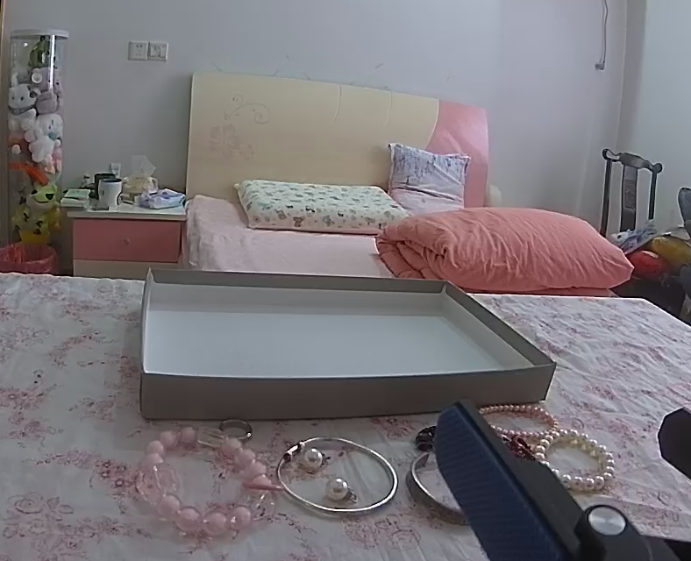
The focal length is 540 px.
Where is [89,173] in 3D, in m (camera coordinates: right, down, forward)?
(-1.126, -0.480, 2.175)

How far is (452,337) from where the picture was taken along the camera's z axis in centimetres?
53.6

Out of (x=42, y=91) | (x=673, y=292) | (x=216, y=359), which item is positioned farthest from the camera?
(x=673, y=292)

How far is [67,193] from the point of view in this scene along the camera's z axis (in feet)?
6.574

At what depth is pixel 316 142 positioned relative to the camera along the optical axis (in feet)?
7.847

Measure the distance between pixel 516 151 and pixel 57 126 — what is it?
2.339m

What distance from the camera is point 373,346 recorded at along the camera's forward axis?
488mm

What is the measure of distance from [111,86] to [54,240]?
0.731 metres

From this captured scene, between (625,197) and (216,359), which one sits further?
(625,197)

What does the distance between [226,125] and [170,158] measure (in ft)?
0.979

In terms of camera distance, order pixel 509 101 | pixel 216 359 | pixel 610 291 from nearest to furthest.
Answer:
pixel 216 359, pixel 610 291, pixel 509 101

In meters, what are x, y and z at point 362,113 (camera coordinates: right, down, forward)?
(0.100, -0.768, 2.430)

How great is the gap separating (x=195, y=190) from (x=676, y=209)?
2608 millimetres

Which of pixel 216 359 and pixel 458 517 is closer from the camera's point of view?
pixel 458 517

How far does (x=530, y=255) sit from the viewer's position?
4.800ft

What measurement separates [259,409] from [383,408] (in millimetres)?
90

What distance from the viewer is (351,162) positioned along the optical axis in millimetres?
2468

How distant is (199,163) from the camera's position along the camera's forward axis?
2242mm

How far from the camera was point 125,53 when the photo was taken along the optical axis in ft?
6.753

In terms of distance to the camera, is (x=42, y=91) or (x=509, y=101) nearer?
(x=42, y=91)

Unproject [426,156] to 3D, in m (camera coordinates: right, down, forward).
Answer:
(0.395, -0.570, 2.474)

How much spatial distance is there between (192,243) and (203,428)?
160.6 cm

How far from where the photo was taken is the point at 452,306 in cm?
58.4
